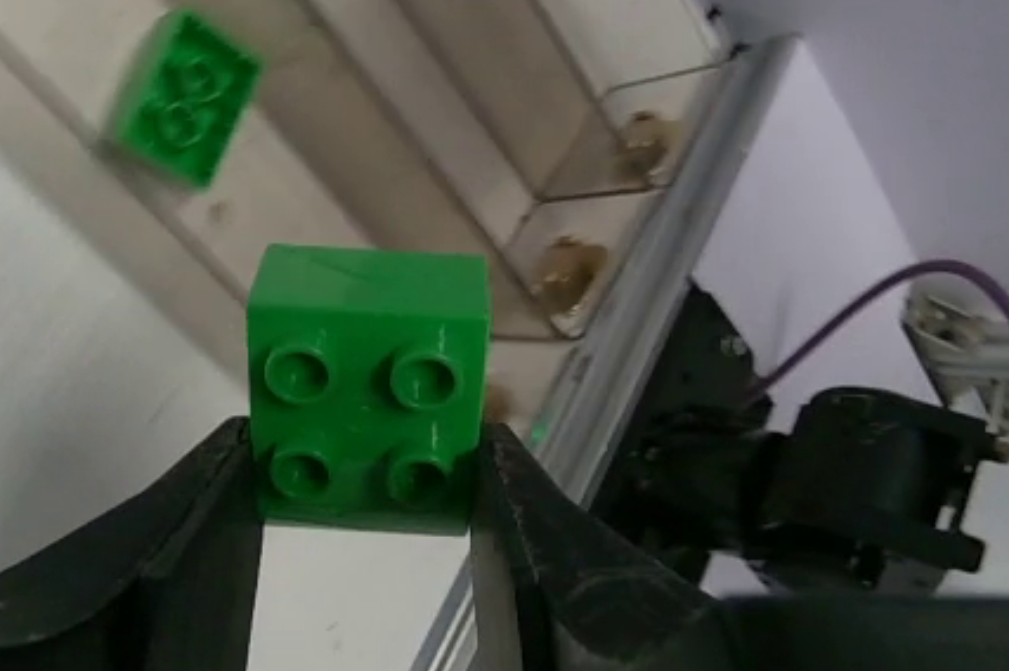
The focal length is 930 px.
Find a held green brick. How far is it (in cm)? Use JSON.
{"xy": [374, 381], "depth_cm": 12.8}
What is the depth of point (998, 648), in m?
0.032
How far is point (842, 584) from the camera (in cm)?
36.7
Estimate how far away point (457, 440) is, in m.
0.132
